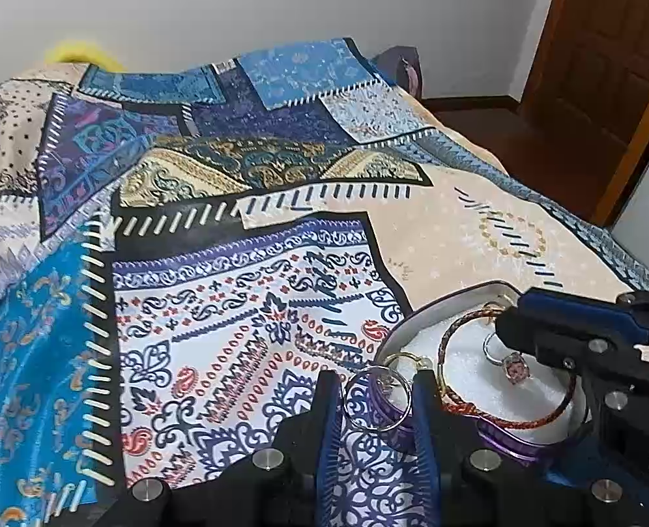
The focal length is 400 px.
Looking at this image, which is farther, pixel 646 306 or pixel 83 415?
pixel 83 415

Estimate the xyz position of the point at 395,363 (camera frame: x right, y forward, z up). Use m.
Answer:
(0.032, 0.177, -0.046)

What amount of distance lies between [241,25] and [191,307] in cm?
127.9

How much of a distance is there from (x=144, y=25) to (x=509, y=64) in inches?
69.20

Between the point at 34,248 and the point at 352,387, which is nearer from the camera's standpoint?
the point at 352,387

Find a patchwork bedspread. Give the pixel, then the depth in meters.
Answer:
(222, 281), 0.224 meters

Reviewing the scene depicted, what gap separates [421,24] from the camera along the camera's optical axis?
1436mm

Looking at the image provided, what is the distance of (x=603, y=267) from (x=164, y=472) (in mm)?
311

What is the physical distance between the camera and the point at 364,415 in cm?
18.1

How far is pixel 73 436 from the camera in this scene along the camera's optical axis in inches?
5.60

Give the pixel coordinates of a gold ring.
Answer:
(416, 360)

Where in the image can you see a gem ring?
[513, 367]

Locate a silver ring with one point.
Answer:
(378, 401)

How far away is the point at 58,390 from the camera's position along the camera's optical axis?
16.2 centimetres

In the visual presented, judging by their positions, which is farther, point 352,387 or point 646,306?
point 352,387

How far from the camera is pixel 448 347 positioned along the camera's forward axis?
186 mm

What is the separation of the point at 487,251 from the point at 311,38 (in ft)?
4.39

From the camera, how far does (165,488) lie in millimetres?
69

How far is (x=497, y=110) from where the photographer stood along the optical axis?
195.0cm

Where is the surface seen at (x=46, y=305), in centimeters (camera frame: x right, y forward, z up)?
(-15.7, 18.3, -2.1)

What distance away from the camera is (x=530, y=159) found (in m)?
1.62

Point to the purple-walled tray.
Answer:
(499, 440)
